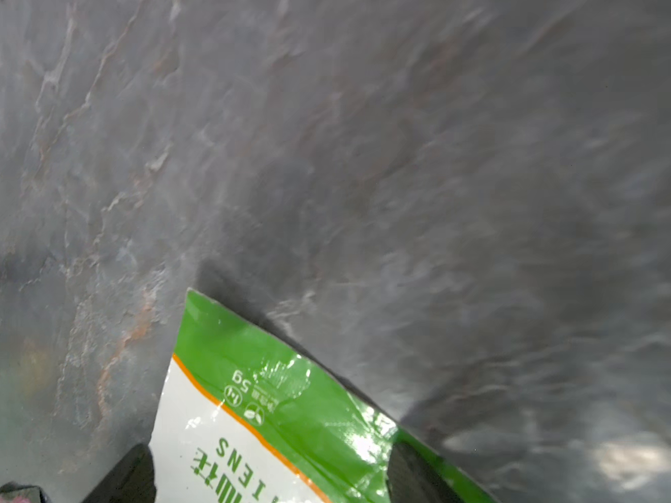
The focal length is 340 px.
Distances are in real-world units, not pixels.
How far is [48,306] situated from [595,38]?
0.227 metres

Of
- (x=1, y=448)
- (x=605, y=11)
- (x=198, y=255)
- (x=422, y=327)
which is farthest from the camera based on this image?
(x=1, y=448)

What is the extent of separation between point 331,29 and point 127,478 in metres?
0.109

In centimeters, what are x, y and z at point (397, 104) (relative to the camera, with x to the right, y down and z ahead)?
(1.3, -3.1, 8.3)

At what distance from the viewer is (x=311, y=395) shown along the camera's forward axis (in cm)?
10.2

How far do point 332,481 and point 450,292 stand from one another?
6.6cm

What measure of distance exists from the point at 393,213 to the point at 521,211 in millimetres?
25

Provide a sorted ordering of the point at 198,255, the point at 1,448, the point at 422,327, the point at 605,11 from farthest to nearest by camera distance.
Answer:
the point at 1,448
the point at 198,255
the point at 422,327
the point at 605,11

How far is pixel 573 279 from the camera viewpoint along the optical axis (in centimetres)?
7.7

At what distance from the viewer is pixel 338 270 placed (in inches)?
3.74

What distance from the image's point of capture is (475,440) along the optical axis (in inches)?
3.55

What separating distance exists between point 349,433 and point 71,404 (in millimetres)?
172

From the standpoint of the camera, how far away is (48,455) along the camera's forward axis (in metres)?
0.194

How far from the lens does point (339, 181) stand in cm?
9.1

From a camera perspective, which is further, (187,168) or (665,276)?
(187,168)

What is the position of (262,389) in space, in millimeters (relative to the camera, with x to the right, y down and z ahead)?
(-24, 42, 108)

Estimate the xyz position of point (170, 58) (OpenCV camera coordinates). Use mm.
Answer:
(-52, -57, 102)

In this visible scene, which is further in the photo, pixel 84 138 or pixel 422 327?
pixel 84 138

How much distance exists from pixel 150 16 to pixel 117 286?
96mm

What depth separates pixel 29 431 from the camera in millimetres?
200

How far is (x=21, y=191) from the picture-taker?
14.8 centimetres

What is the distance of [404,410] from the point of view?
95 mm
